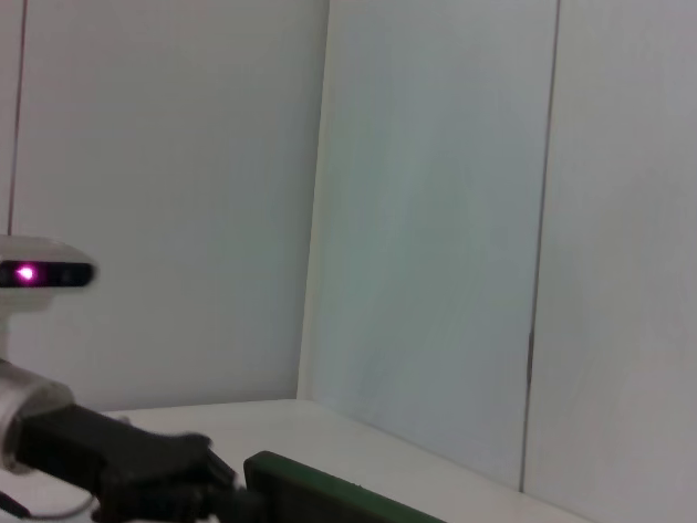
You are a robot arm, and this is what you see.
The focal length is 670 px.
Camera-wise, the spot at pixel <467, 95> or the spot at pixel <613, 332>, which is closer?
the spot at pixel <613, 332>
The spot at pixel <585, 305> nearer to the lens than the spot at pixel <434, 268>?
yep
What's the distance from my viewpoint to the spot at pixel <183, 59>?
~82.6 cm
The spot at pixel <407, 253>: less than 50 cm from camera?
nope
